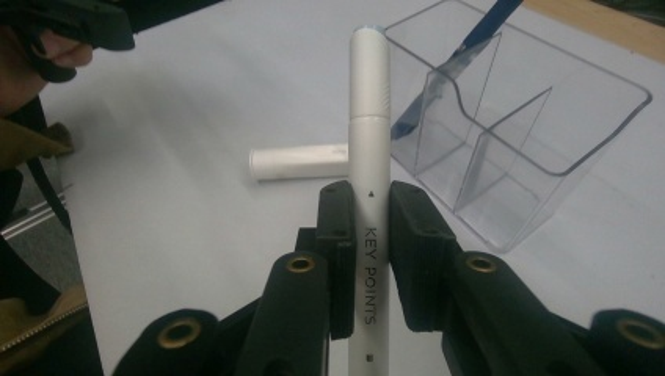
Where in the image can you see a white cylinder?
(300, 162)

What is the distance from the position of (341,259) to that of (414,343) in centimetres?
15.5

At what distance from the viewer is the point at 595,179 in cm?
25.0

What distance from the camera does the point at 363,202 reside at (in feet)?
0.297

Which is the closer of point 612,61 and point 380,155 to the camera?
point 380,155

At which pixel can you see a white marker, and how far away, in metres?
[369,141], 0.088 metres

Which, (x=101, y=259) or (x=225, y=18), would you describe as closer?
(x=101, y=259)

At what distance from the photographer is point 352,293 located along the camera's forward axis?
73 millimetres

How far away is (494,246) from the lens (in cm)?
22.3

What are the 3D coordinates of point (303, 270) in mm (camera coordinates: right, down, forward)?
(-5, 16, 65)

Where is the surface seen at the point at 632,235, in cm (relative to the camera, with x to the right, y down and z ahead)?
(19.8, 3.2, 22.3)

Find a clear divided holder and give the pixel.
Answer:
(519, 132)

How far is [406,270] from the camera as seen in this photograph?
7.6cm

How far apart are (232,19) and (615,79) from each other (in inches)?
15.91

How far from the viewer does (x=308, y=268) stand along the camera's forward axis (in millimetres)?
66

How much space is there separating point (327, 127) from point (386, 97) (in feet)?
0.726

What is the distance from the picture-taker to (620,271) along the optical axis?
21.0 cm

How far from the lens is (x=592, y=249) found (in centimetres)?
22.0

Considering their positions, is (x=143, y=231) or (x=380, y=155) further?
(x=143, y=231)

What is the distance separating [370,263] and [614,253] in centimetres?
21.3
